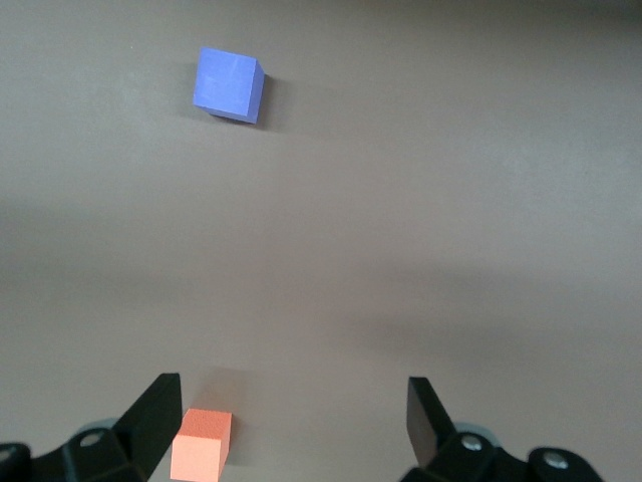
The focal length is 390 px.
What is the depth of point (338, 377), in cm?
52.6
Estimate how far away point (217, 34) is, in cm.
45.3
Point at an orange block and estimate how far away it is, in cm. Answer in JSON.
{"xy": [202, 441], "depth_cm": 47.9}
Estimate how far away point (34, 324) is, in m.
0.509
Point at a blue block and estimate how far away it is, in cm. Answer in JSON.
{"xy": [228, 89], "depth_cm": 40.6}
